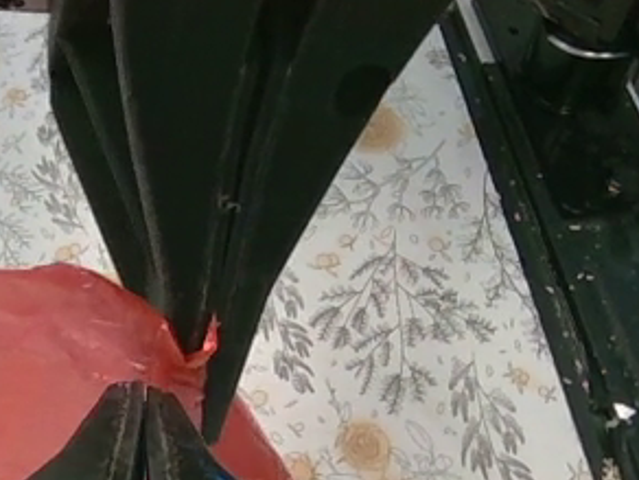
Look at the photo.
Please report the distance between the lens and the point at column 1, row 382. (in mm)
163 millimeters
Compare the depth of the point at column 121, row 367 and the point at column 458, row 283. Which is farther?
the point at column 458, row 283
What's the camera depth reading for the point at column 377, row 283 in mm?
537 millimeters
